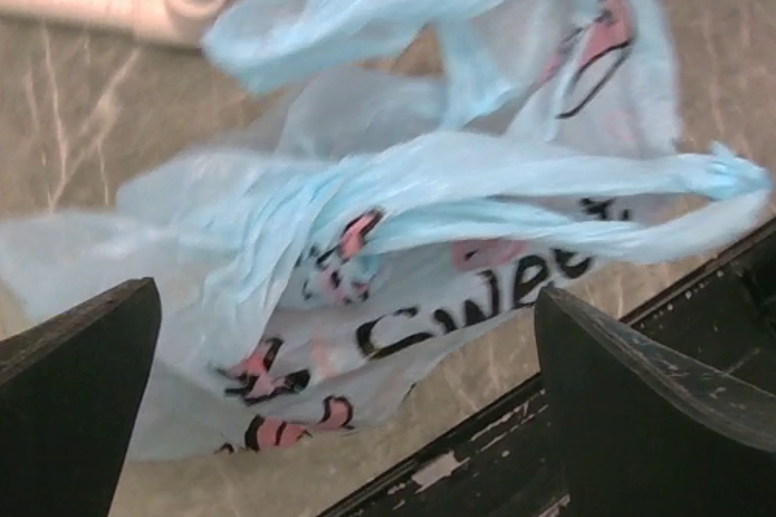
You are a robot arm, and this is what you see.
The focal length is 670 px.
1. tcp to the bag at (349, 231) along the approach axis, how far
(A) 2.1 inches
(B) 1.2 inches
A
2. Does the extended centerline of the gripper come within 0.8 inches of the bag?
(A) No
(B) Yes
A
